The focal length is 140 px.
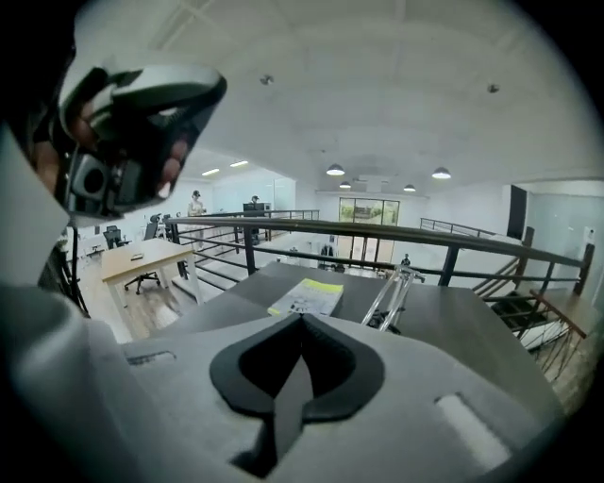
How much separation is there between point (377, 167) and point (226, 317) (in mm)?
6944

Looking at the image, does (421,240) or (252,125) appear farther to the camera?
(252,125)

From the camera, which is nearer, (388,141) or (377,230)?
(377,230)

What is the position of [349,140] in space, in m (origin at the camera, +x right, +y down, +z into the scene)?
(1.479, -3.168, 3.820)

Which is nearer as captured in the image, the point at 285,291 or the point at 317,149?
the point at 285,291

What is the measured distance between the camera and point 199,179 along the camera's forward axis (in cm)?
528.9

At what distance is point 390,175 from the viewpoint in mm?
5784

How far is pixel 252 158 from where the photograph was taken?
290.5cm

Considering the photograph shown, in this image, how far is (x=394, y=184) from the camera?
5.82 metres

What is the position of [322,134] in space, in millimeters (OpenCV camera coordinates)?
(589, -3196, 3682)

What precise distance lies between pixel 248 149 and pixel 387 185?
623.7 cm

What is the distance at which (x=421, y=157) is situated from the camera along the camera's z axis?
3770 mm

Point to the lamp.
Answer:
[394,291]

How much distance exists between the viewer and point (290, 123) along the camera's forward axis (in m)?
3.21

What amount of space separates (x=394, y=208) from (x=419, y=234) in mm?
7086

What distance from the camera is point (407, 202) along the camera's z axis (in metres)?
6.05

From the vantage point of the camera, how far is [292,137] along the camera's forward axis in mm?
3727

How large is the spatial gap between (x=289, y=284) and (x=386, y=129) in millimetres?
4685
